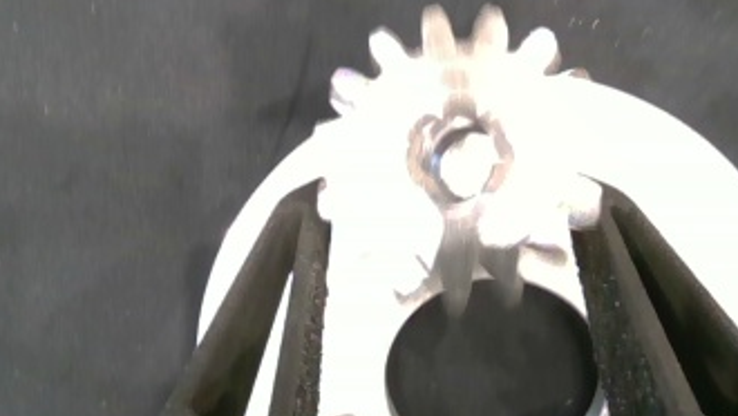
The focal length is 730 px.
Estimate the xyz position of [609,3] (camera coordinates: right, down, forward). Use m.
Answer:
(0.051, -0.043, 0.153)

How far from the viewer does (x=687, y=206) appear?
6.01 inches

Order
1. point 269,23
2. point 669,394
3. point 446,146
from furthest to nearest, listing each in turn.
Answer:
point 269,23, point 446,146, point 669,394

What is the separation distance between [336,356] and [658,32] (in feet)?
0.327

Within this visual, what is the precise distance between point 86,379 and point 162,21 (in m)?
0.088

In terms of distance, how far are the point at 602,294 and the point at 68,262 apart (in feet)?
0.415

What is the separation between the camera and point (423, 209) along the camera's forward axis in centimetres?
10.2

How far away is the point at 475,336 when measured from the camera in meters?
0.167

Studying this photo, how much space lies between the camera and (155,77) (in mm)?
163

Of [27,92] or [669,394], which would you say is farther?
[27,92]

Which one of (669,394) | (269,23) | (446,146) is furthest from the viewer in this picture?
(269,23)

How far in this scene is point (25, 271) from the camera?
173 millimetres

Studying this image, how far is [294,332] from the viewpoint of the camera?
8.8cm

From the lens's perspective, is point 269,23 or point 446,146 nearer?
point 446,146

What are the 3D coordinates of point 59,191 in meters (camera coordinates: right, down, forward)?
(-0.072, -0.004, 0.169)

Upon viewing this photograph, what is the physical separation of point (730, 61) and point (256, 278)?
116mm

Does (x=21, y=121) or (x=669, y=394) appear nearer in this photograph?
(x=669, y=394)

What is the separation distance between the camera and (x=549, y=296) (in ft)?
0.537

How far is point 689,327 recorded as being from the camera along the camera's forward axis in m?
0.089

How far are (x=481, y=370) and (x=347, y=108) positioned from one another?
8.7cm

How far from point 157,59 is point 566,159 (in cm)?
9.9

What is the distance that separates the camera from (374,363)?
0.542ft

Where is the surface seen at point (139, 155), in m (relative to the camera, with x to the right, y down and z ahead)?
(-0.052, -0.012, 0.166)
